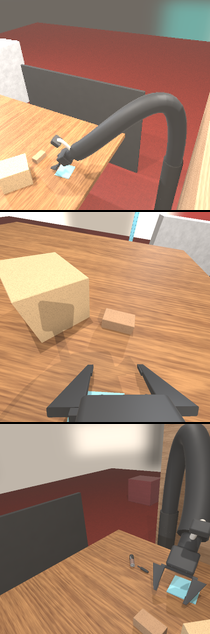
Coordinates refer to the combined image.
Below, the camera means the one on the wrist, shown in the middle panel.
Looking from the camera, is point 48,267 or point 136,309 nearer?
point 48,267

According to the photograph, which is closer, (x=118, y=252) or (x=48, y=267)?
(x=48, y=267)

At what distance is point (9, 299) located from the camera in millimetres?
242

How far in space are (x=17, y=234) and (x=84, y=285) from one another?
0.69m

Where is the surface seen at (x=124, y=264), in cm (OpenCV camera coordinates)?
(8.1, -22.1, 43.9)

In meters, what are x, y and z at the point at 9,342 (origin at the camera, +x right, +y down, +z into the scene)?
(-0.162, 0.043, 0.178)

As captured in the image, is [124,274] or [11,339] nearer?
[11,339]

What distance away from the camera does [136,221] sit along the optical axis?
5.435 feet

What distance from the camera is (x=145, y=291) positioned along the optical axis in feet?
1.05

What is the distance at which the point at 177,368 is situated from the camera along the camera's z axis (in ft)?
0.58

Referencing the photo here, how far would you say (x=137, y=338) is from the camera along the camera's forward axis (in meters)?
0.21

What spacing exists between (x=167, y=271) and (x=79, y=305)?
42.7cm

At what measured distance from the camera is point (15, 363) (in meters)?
0.16

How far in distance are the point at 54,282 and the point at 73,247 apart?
0.47 m

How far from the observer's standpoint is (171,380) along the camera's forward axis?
16.4 cm

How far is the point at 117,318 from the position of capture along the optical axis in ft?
0.66

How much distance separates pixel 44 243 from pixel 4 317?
0.48 meters
